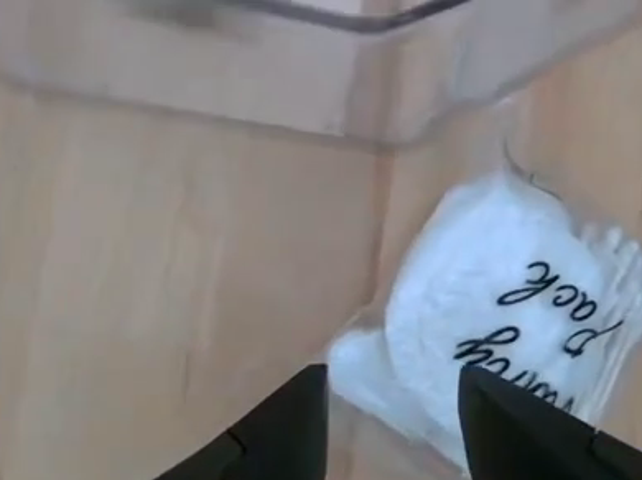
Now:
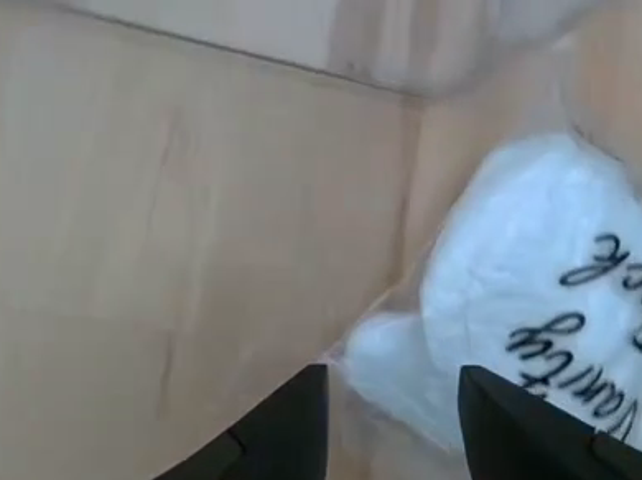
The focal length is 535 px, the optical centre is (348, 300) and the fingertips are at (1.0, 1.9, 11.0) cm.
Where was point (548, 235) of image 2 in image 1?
[489, 263]
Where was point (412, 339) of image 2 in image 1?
[379, 350]
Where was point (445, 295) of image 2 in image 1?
[403, 314]
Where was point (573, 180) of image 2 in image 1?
[512, 216]
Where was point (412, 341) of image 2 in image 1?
[379, 352]
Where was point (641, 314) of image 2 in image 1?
[570, 326]
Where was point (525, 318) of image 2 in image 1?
[470, 331]
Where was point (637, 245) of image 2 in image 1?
[567, 269]
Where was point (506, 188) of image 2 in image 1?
[456, 224]
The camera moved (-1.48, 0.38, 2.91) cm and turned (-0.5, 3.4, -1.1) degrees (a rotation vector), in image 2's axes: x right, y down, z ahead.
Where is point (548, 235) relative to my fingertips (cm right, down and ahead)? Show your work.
Same point in image 1: (489, 263)
Lens distortion: small
Corrected for the turn = (489, 263) rotated by (0.5, -3.4, 1.1) degrees = (456, 261)
Shift in x = 456 − 548 = -92 px
Pixels from centre = 456 − 348 = 108 px
Depth = (focal length × move right − pixels from centre × move ahead) / shift = (535 × (-1.48) − 108 × 2.91) / (-92) = (-791.8 − 314.28) / (-92) = -1106.08 / (-92) = 12.0 cm
Right of the camera = (x − centre x) × depth / focal length = (548 − 348) × 12.0 / 535 = 4.5 cm
Down from the camera = (y − centre y) × depth / focal length = (235 − 300) × 12.0 / 535 = -1.5 cm
From the fingertips = (right, down, depth) − fingertips = (4.5, -1.5, 12.0) − (1.0, 1.9, 11.0) = (3.5, -3.4, 1.0) cm
Between the fingers? no
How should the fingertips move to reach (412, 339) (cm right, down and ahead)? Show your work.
Same point in image 1: (379, 350)
Lens distortion: small
Corrected for the turn = (379, 350) rotated by (0.5, -3.4, 1.1) degrees = (346, 345)
Shift in x = 346 − 412 = -66 px
Pixels from centre = 346 − 348 = -2 px
Depth = (focal length × move right − pixels from centre × move ahead) / shift = (535 × (-1.48) − (-2) × 2.91) / (-66) = (-791.8 − (-5.82)) / (-66) = -785.98 / (-66) = 11.9 cm
Right of the camera = (x − centre x) × depth / focal length = (412 − 348) × 11.9 / 535 = 1.4 cm
Down from the camera = (y − centre y) × depth / focal length = (339 − 300) × 11.9 / 535 = 0.9 cm
From the fingertips = (right, down, depth) − fingertips = (1.4, 0.9, 11.9) − (1.0, 1.9, 11.0) = (0.4, -1.0, 0.9) cm
Between the fingers? maybe
